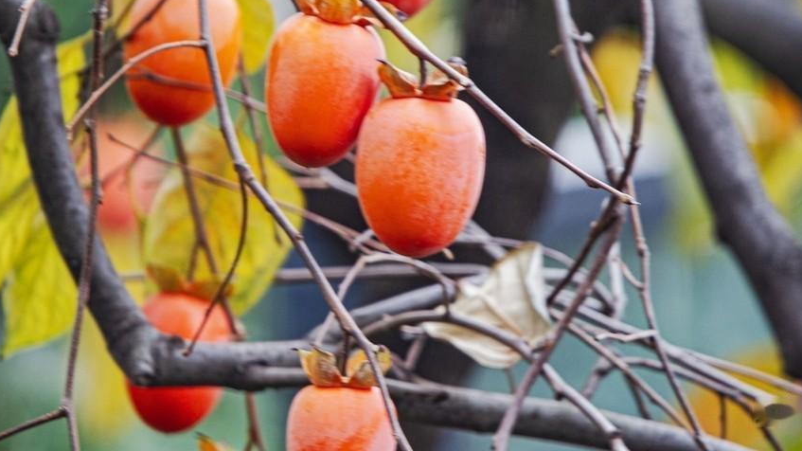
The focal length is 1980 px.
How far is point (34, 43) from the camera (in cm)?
86.2
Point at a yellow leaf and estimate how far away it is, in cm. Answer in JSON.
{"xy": [222, 221], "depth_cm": 96.6}
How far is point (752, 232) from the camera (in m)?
0.96
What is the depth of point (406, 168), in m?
0.73
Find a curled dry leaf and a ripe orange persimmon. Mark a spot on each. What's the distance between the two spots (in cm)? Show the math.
Curled dry leaf: at (500, 308), depth ≈ 85.5 cm
Ripe orange persimmon: at (419, 165), depth ≈ 73.0 cm
Difference across the image ≈ 7.7 cm
Depth difference = 85.5 − 73.0 = 12.5 cm
Distance = √(difference across the image² + depth difference²) = √(7.7² + 12.5²) = 14.7 cm
